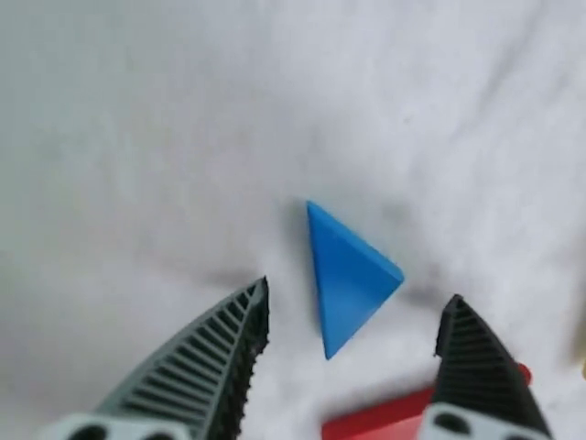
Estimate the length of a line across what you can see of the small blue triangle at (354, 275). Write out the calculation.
Real size ≈ 2.3 cm
Opposite edges: (315, 280), (400, 270)
Size in the image = √((400 - 315)² + (280 - 270)²) = 86 px
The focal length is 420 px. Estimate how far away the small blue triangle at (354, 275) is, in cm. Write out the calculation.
Depth = focal length × real size / size in the image = 420 × 2.3 / 86 = 11.2 cm
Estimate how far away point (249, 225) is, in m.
0.11
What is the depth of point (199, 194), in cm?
10.9
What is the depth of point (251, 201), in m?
0.11
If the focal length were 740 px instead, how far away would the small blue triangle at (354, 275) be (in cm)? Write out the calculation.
Depth = focal length × real size / size in the image = 740 × 2.3 / 86 = 19.8 cm
